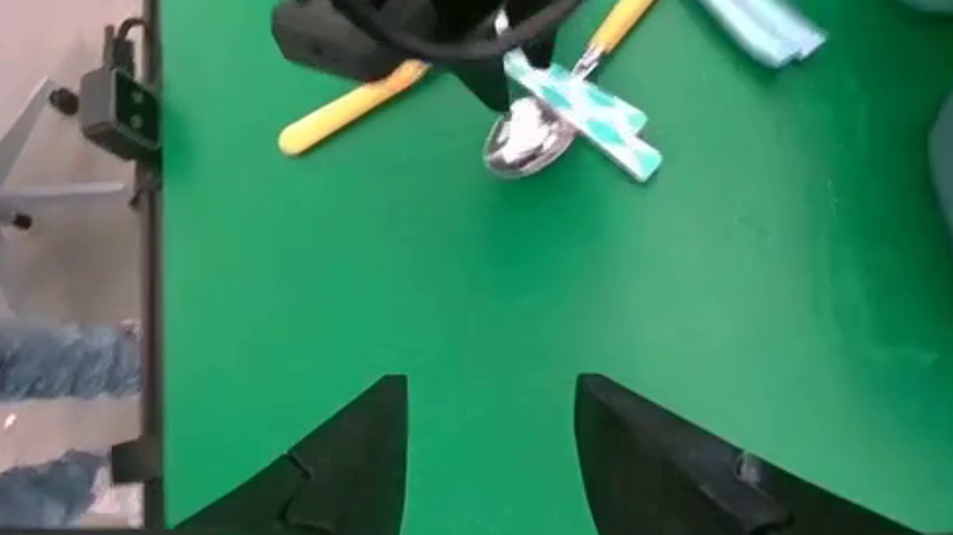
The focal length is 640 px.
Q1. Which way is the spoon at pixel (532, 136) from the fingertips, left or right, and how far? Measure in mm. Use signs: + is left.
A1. -43

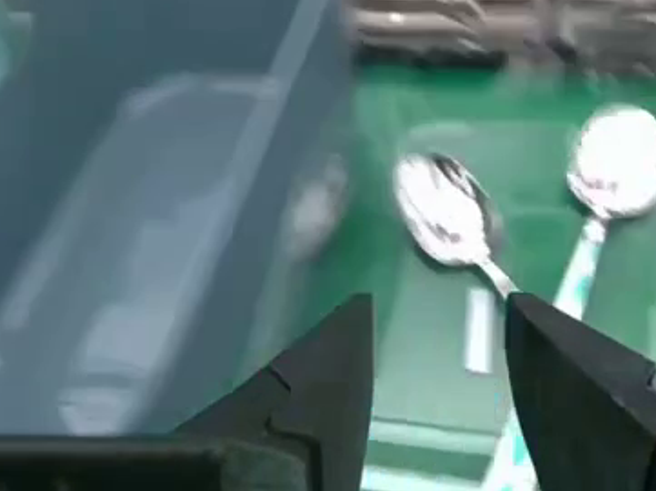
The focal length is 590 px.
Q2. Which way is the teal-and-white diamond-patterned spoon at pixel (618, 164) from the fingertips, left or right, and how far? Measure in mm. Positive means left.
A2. -101

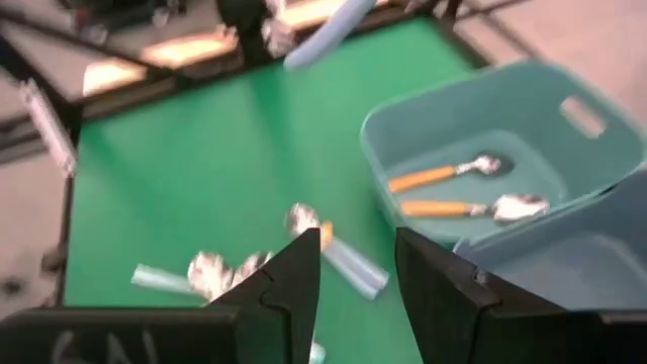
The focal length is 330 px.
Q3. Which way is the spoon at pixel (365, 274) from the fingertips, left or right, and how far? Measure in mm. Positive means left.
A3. -36

